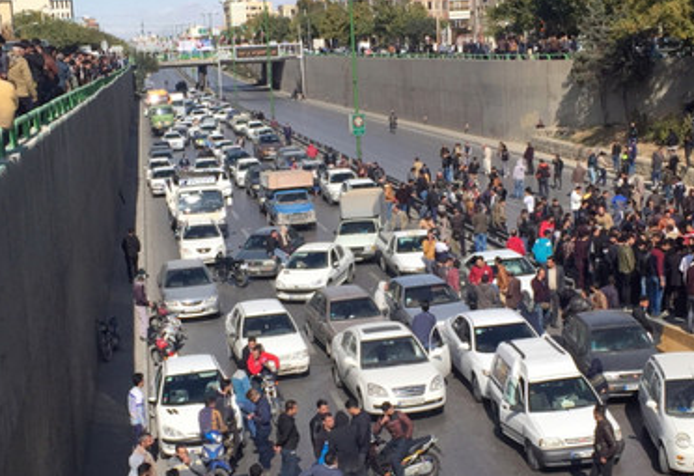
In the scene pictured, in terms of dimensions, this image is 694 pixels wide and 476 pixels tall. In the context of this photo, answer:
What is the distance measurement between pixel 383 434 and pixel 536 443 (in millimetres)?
2060

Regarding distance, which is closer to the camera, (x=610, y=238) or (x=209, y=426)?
(x=209, y=426)

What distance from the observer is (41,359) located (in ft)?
40.9

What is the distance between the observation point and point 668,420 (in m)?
14.4

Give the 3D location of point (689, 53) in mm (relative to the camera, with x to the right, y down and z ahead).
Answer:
(14322, -7727, 45590)

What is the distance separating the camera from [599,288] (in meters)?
21.6

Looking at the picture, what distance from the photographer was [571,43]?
58.0 metres

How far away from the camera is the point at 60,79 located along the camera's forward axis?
26.2 meters

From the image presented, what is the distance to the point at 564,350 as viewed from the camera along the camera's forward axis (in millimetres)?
17757

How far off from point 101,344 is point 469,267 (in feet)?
25.3

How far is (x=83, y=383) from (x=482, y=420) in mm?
6523

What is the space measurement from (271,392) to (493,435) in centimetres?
344

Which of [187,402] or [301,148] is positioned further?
[301,148]

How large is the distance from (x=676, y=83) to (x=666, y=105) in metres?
1.08

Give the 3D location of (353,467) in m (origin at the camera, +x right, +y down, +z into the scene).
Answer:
(0.08, 2.86, 13.88)

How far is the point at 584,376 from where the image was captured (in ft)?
55.2

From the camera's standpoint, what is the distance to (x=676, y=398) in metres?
14.7

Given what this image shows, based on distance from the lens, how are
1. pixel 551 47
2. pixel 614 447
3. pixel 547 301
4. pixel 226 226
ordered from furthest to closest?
1. pixel 551 47
2. pixel 226 226
3. pixel 547 301
4. pixel 614 447

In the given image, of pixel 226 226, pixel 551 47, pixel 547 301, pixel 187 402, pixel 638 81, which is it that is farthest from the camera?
pixel 551 47

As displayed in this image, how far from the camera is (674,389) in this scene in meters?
14.8

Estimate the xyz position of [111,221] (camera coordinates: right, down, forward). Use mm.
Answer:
(-7492, -545, 35053)

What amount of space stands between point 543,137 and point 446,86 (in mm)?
17167

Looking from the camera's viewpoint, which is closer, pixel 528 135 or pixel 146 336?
pixel 146 336
